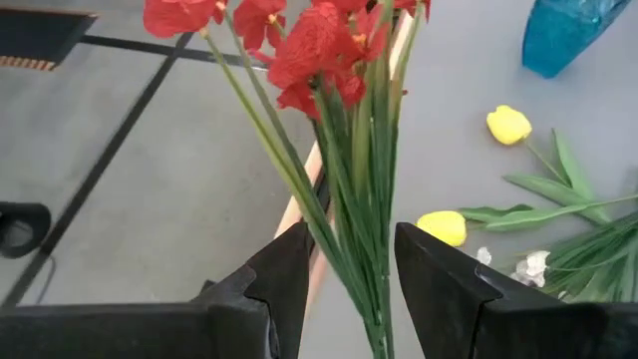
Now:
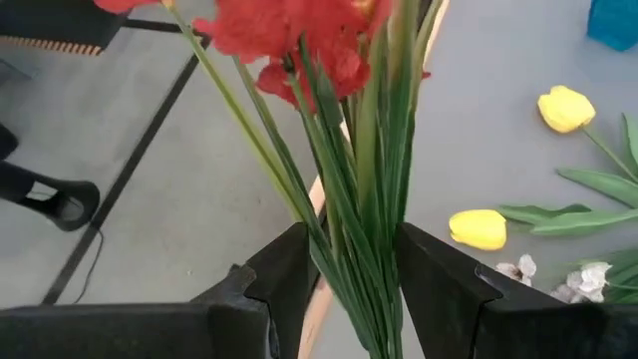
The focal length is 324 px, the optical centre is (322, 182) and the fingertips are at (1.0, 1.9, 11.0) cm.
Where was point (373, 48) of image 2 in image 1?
[368, 71]
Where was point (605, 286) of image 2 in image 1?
[546, 270]
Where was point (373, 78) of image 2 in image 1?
[367, 93]
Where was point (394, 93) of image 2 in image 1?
[382, 104]
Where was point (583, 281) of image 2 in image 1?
[529, 267]
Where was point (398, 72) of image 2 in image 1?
[384, 89]
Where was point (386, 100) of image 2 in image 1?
[376, 109]
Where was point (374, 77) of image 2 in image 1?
[368, 92]
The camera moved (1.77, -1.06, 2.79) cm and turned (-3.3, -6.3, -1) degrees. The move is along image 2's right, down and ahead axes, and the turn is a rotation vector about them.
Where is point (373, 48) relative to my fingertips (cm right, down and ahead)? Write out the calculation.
Match in image 1: (368, 71)
Lens distortion: small
With the camera's turn undone = (368, 71) rotated by (3.3, 6.3, 1) degrees = (409, 48)
Parallax in x = 409 - 373 = 36 px
Pixels from centre = 409 - 322 = 87 px
Depth = (focal length * move right - pixels from centre * move ahead) / parallax = (324 * 1.77 - 87 * 2.79) / 36 = (573.48 - 242.73) / 36 = 330.75 / 36 = 9.2 cm
Right of the camera = (x - centre x) * depth / focal length = (373 - 322) * 9.2 / 324 = 1.4 cm
Down from the camera = (y - centre y) * depth / focal length = (48 - 182) * 9.2 / 324 = -3.8 cm
Offset = (right, down, depth) - fingertips = (1.4, -3.8, 9.2) - (1.0, 1.9, 11.0) = (0.4, -5.7, -1.8) cm
If I closed now, would that point be between the fingertips? no
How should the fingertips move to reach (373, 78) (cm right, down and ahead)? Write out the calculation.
Match in image 1: (367, 93)
Lens distortion: small
With the camera's turn undone = (367, 93) rotated by (3.3, 6.3, 1) degrees = (407, 71)
Parallax in x = 407 - 373 = 34 px
Pixels from centre = 407 - 322 = 85 px
Depth = (focal length * move right - pixels from centre * move ahead) / parallax = (324 * 1.77 - 85 * 2.79) / 34 = (573.48 - 237.15) / 34 = 336.33 / 34 = 9.9 cm
Right of the camera = (x - centre x) * depth / focal length = (373 - 322) * 9.9 / 324 = 1.6 cm
Down from the camera = (y - centre y) * depth / focal length = (78 - 182) * 9.9 / 324 = -3.2 cm
Offset = (right, down, depth) - fingertips = (1.6, -3.2, 9.9) - (1.0, 1.9, 11.0) = (0.6, -5.1, -1.1) cm
If I closed now, would that point be between the fingertips? no
